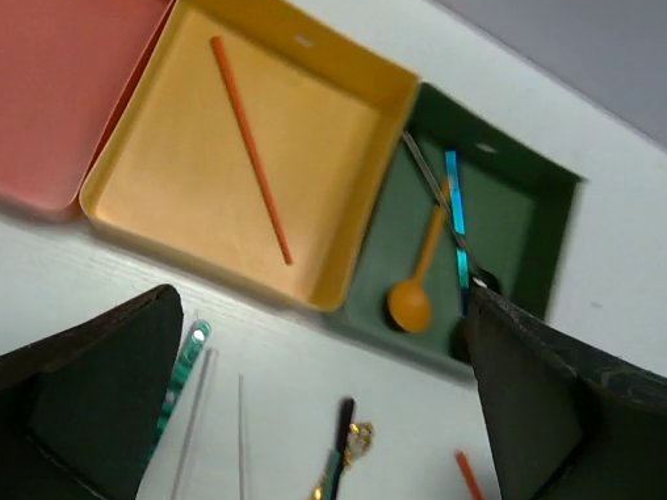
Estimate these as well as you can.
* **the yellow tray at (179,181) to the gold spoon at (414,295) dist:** 213 mm
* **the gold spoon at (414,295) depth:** 442 mm
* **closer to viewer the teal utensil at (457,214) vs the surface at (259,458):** The surface at (259,458)
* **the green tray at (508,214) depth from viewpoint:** 504 mm
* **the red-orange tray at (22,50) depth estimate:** 356 mm
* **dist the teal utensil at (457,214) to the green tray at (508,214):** 64 mm
